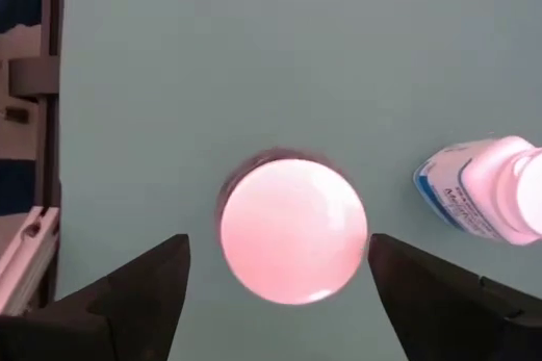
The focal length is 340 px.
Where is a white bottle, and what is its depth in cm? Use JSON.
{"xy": [497, 183], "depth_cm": 14.8}
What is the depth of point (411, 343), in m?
0.083
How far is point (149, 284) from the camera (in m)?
0.074
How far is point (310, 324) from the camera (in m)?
0.235
